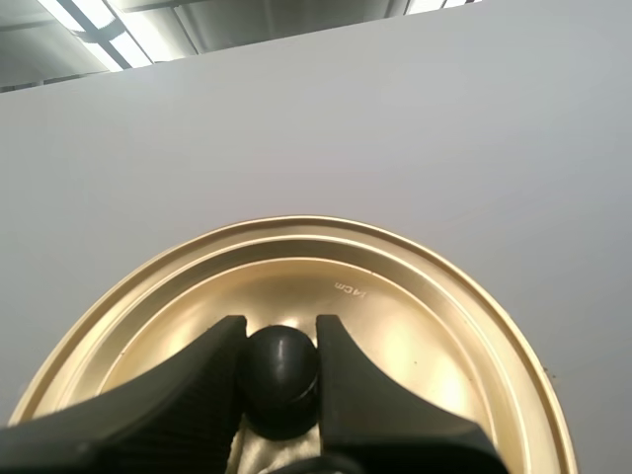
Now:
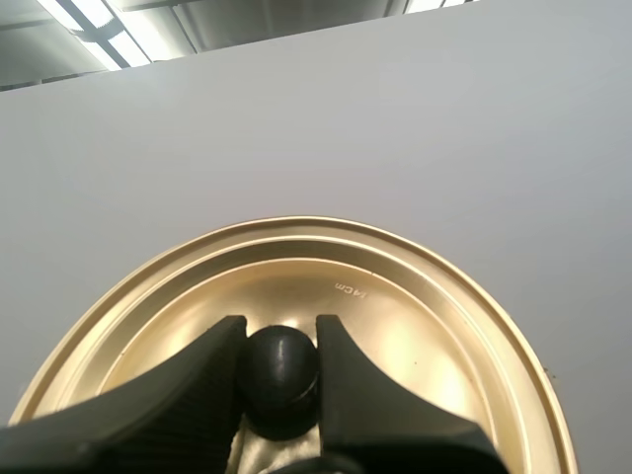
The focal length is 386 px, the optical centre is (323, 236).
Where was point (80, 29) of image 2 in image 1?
[82, 30]
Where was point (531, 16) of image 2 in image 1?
[534, 17]
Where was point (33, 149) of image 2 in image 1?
[33, 150]
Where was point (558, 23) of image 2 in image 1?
[561, 24]
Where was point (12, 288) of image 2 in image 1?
[11, 290]
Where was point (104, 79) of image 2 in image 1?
[105, 80]
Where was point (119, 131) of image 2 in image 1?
[120, 133]
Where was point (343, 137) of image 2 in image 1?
[344, 139]
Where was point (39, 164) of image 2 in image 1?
[40, 165]
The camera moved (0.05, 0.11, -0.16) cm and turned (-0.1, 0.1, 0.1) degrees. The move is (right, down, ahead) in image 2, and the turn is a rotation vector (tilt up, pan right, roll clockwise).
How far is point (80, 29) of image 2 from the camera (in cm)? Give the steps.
Same point in image 1: (82, 30)
Lens distortion: small
Corrected for the turn = (82, 30) rotated by (0.1, -0.1, -0.1) degrees = (80, 29)
Shift in x = 80 − 80 = 0 px, too small to triangulate
Depth ≈ 162.5 cm
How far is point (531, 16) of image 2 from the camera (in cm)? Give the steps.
Same point in image 1: (534, 17)
Lens distortion: small
Corrected for the turn = (534, 17) rotated by (0.1, -0.1, -0.1) degrees = (533, 16)
Shift in x = 533 − 531 = 2 px, too small to triangulate
Depth ≈ 36.5 cm
